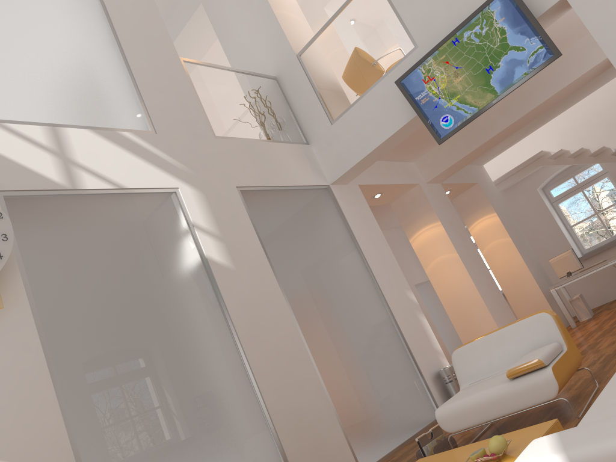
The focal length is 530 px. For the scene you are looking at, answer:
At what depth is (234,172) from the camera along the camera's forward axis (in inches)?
220

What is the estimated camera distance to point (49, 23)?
4934 millimetres

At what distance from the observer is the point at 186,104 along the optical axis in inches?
221

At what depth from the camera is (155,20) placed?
597 centimetres

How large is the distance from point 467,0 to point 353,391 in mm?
4018

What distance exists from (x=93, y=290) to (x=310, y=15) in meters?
7.23

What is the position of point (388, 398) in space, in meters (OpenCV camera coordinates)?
(0.82, 1.71, 5.43)

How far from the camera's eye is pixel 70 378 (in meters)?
3.50

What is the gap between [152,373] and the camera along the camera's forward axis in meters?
3.90

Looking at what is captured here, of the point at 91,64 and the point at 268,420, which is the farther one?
the point at 91,64

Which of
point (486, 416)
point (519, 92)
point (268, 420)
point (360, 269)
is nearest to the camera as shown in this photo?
point (486, 416)

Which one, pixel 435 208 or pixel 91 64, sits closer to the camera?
pixel 91 64

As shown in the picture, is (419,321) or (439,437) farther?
(419,321)

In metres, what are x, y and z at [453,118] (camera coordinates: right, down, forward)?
(1.48, -1.14, 5.42)

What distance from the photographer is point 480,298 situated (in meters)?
7.82

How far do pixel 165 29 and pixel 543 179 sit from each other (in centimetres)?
833

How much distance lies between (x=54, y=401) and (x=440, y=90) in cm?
436

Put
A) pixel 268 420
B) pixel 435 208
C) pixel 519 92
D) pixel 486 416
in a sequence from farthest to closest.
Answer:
1. pixel 435 208
2. pixel 519 92
3. pixel 268 420
4. pixel 486 416

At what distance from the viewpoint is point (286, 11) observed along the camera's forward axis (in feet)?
23.9

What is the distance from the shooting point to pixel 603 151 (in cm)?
967

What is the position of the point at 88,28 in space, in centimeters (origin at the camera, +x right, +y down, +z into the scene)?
(-215, -199, 524)

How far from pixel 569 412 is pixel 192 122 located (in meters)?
4.24

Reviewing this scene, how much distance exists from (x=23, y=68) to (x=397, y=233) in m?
9.29
